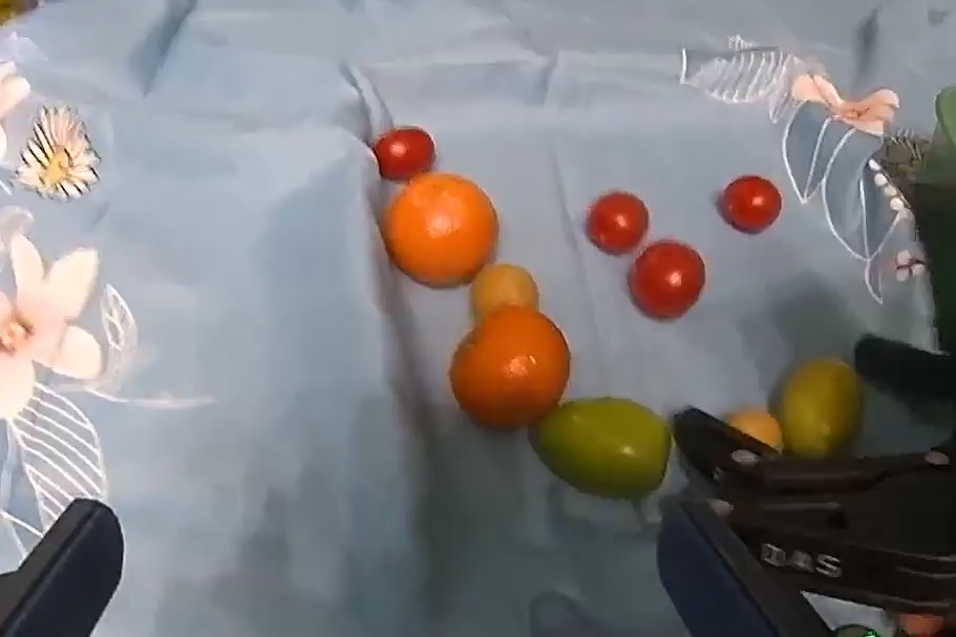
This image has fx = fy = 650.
| the orange near <509, 367> distance from lens | 20.5 cm |
| the tan fruit near <507, 291> depth value | 23.7 cm |
| the orange near <509, 367>_width | 4.1 cm |
| real distance the orange near <509, 367> to the green fruit near <822, 409> | 11.4 cm |
| the green fruit near <822, 409> z distance from camera | 18.8 cm |
